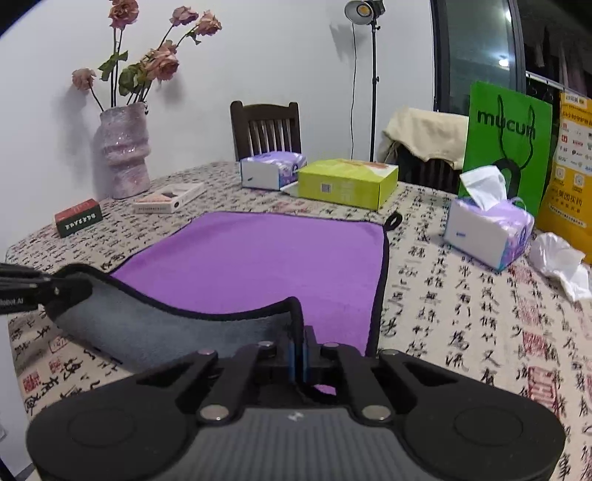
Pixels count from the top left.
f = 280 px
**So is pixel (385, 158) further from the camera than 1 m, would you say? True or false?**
true

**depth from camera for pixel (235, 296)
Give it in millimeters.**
Roughly 245 mm.

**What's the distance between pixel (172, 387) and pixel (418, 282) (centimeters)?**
26.1 cm

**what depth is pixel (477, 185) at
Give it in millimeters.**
About 300 mm.

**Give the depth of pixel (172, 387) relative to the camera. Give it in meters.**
0.063 m from the camera.

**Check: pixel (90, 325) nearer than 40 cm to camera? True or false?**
true

